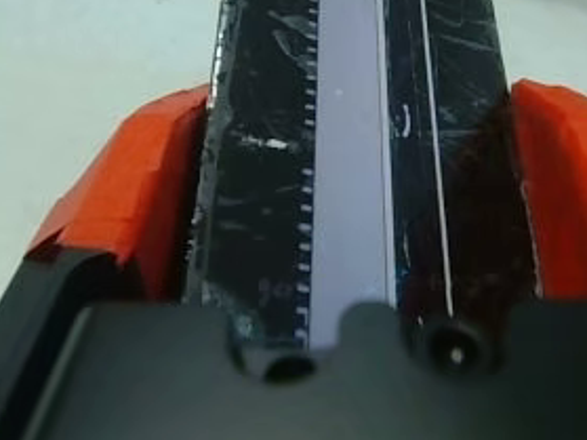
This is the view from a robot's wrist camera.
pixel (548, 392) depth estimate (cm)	5.2
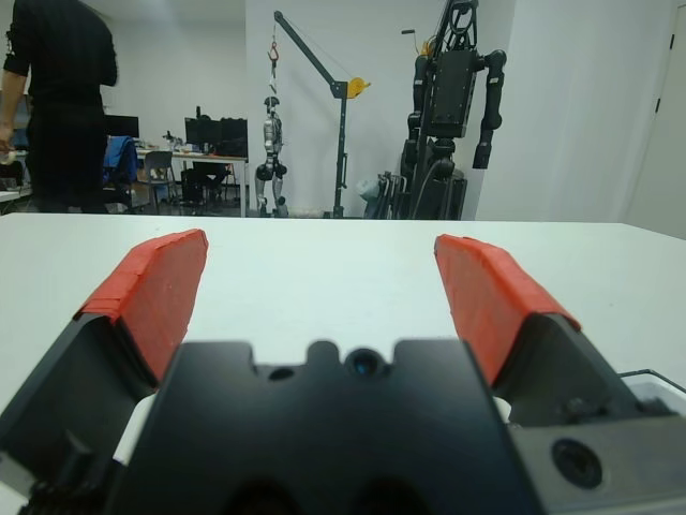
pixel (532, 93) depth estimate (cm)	206.7
